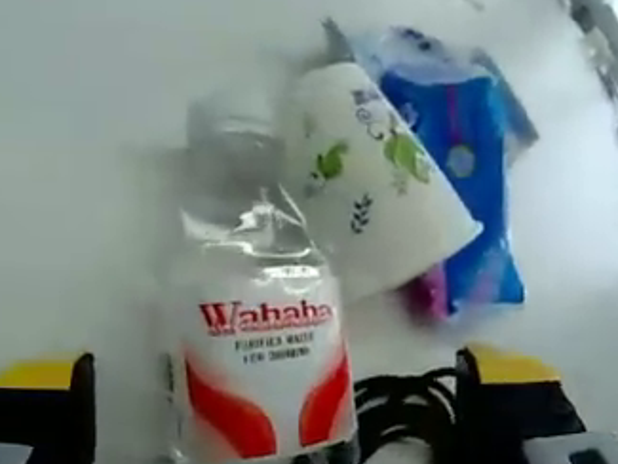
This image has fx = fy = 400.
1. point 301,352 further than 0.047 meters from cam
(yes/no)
Yes.
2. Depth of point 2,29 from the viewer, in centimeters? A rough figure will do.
12 centimeters.
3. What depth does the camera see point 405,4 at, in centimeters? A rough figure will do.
30 centimeters.
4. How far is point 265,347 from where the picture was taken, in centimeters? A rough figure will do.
10 centimeters.
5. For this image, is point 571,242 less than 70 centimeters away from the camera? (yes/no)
Yes.
